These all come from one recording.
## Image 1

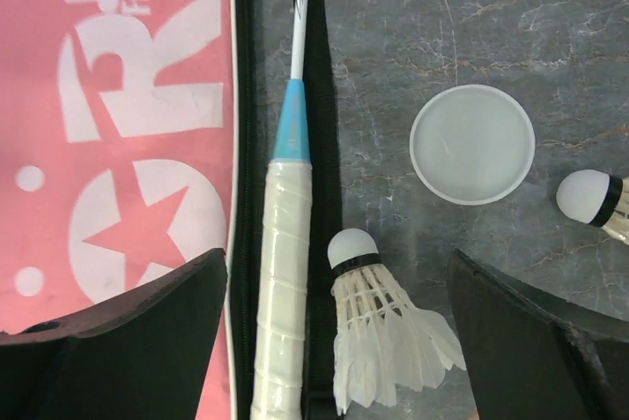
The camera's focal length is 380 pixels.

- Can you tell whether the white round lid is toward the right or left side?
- Right.
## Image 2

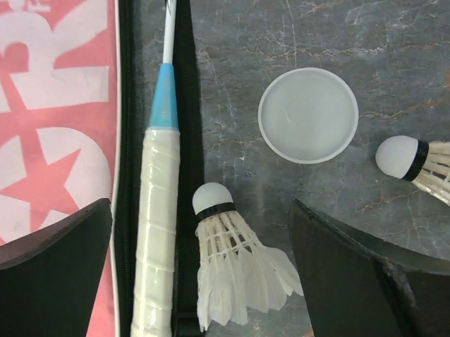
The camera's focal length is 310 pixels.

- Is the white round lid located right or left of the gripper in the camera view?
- Right.
